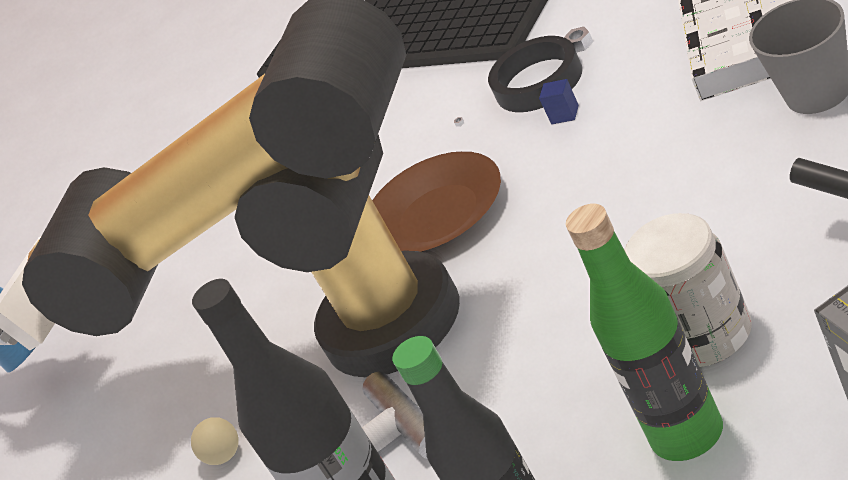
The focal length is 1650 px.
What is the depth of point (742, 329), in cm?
132.2
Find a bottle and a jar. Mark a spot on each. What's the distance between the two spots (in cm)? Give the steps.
Bottle: at (456, 421), depth ≈ 114.7 cm
Jar: at (694, 283), depth ≈ 127.6 cm
Gap across the image ≈ 20.9 cm
Depth gap = 127.6 - 114.7 = 12.9 cm
Straight-line distance = √(gap across the image² + depth gap²) = √(20.9² + 12.9²) = 24.6 cm
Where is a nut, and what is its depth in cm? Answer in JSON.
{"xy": [579, 38], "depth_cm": 174.8}
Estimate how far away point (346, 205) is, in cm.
138.0
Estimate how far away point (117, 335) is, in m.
1.716
